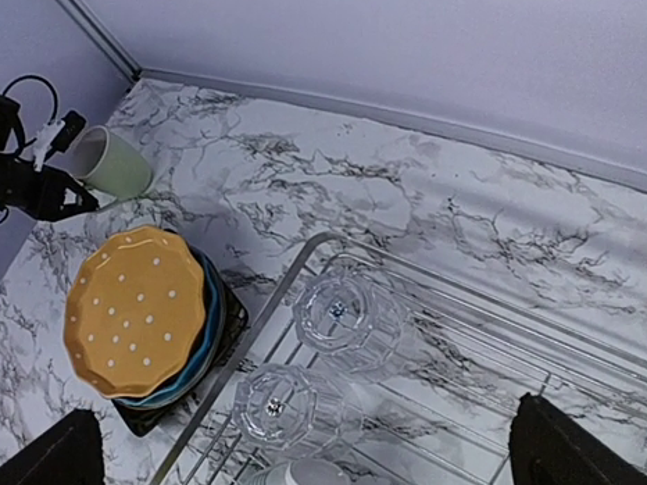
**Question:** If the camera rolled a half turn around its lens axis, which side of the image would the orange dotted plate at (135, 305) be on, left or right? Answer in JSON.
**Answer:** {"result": "right"}

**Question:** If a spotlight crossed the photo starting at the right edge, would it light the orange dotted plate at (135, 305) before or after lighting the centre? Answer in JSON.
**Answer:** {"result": "after"}

